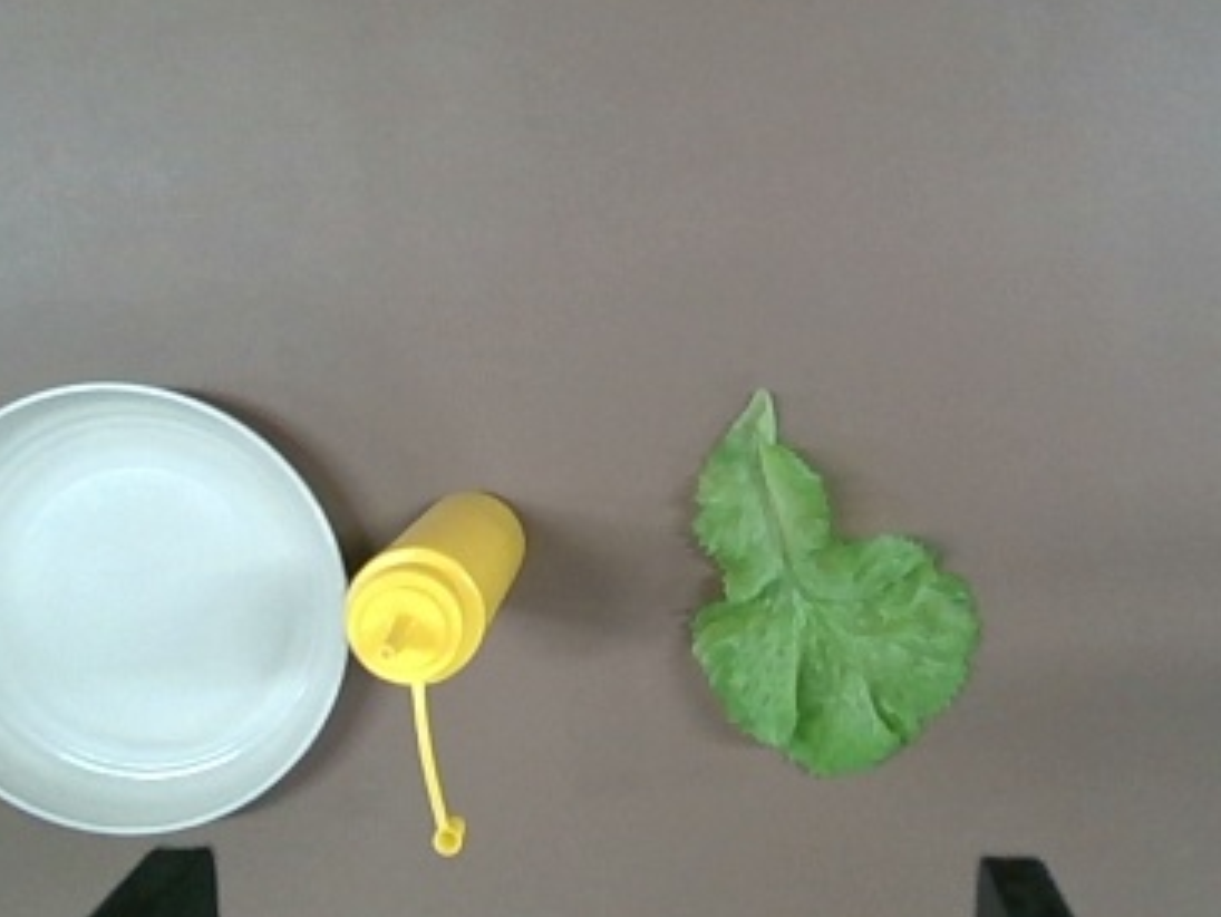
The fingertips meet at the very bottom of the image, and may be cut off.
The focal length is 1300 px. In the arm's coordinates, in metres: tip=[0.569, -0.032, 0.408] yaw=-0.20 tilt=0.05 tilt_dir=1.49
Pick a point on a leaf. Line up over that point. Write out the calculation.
Leaf: at (837, 644)
Going straight down, the gripper lands at: (666, 487)
Offset right in the picture ≈ 0.075 m
Offset up in the picture ≈ -0.068 m
Picture right, in the arm's axes = (cos(yaw), sin(yaw)) = (cos(-0.20), sin(-0.20)) = (0.980, -0.199)
Picture up, in the arm's axes = (-sin(yaw), cos(yaw)) = (0.199, 0.980)
Move = offset right × picture right + offset up × picture up = 0.075 × (0.980, -0.199) + (-0.068) × (0.199, 0.980) = (0.060, -0.082) m
New position = tip + move = (0.569, -0.032) + (0.060, -0.082) = (0.629, -0.114) m
Length of the move = √(0.060² + (-0.082)²) = 0.102 m
Already lined up (within 0.02 m)? 0.102 ≥ 0.02, so no
